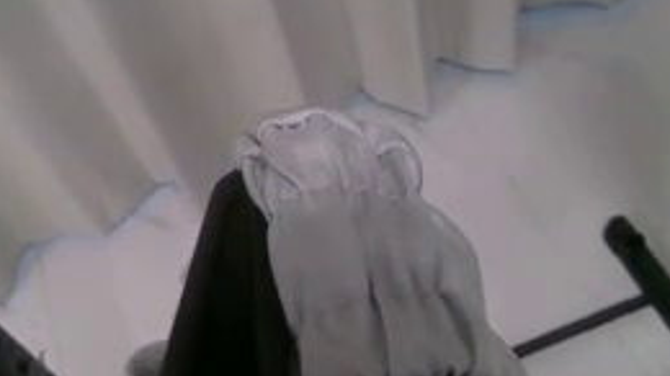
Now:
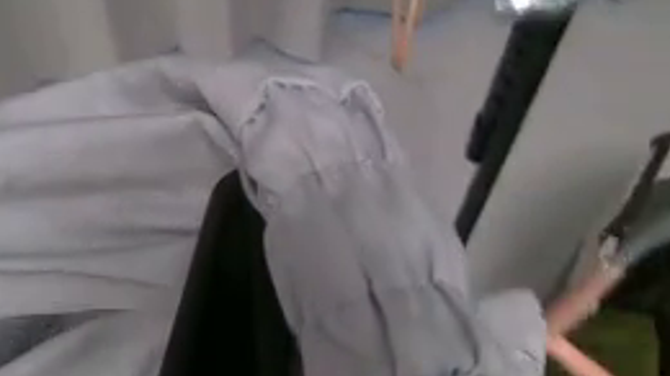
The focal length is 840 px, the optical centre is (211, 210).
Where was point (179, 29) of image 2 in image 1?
[362, 67]
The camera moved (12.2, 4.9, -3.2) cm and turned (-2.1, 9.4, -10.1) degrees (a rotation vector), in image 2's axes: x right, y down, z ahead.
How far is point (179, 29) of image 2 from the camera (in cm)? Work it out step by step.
Match in image 1: (362, 67)
Lens distortion: small
With the camera's turn undone = (362, 67) rotated by (2.1, -9.4, 10.1) degrees = (249, 55)
Shift in x = 249 - 179 = 70 px
Pixels from centre = 249 - 211 = 38 px
Depth = (focal length * move right - pixels from centre * move ahead) / shift = (840 * 12.2 - 38 * (-3.2)) / 70 = (10248 - (-121.6)) / 70 = 10369.6 / 70 = 148.1 cm
